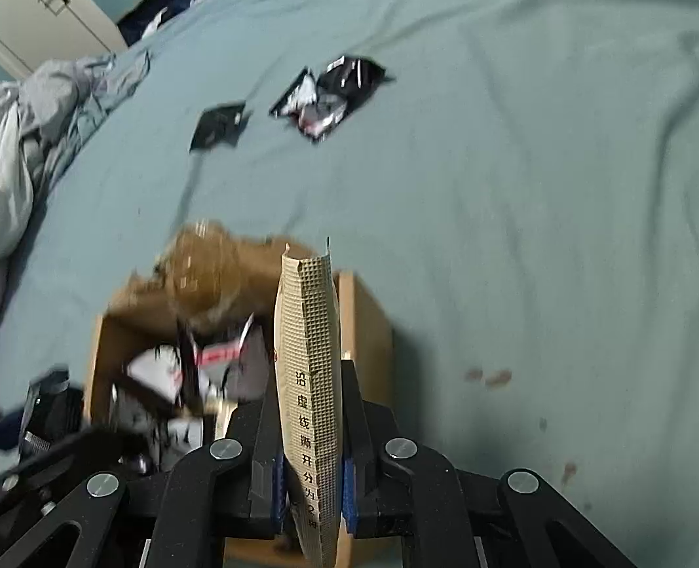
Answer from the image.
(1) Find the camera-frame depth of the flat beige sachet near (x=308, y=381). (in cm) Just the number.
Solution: 7.3
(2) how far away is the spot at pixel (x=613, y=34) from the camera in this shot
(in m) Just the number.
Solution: 0.261
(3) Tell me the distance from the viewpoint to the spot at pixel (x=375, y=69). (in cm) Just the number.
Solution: 33.4
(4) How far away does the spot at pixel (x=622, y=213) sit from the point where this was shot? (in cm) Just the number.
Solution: 20.9
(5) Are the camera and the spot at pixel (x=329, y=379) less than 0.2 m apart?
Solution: yes
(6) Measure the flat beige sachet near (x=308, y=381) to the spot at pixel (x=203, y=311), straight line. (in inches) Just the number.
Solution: 6.1
